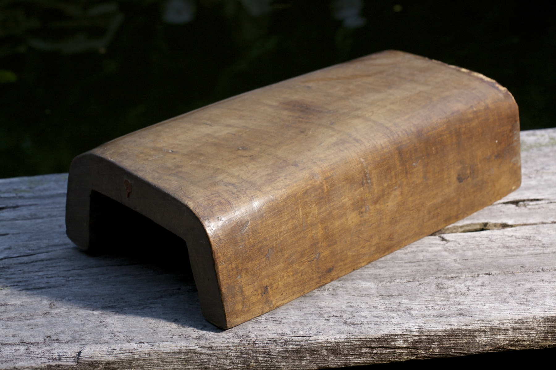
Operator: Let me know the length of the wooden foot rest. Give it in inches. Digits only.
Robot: 13.8
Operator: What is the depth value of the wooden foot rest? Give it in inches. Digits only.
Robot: 27.4
